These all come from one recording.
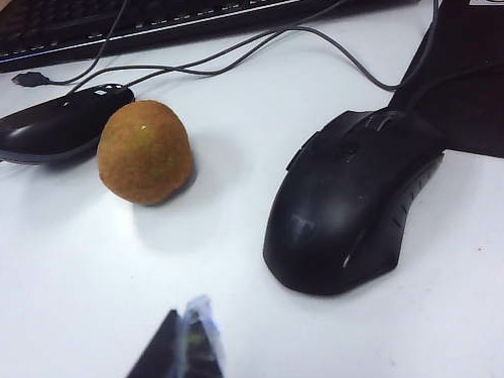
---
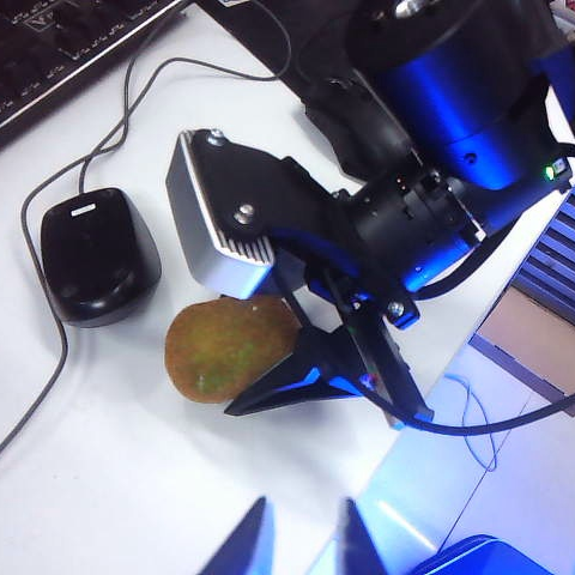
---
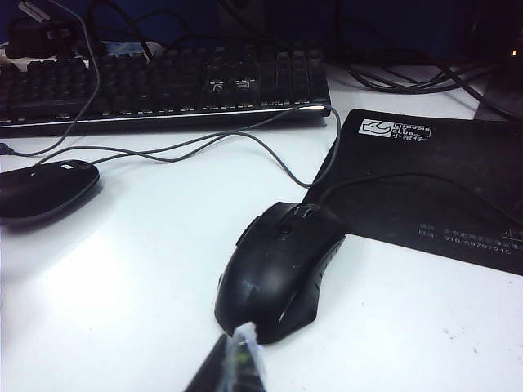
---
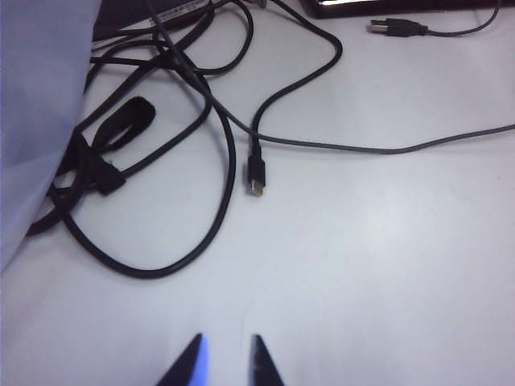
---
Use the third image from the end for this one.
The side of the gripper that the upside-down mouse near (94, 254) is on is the left.
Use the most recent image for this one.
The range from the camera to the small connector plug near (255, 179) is 7.6 inches.
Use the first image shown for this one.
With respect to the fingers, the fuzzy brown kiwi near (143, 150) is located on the left.
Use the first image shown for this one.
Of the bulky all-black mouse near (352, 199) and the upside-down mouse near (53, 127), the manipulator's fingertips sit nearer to the bulky all-black mouse.
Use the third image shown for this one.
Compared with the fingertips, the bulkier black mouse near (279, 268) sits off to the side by 0.6 inches to the right.
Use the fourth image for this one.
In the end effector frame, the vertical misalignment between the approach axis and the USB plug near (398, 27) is 2.1 inches up.
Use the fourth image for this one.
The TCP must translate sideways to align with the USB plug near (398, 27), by 4.4 inches to the right.
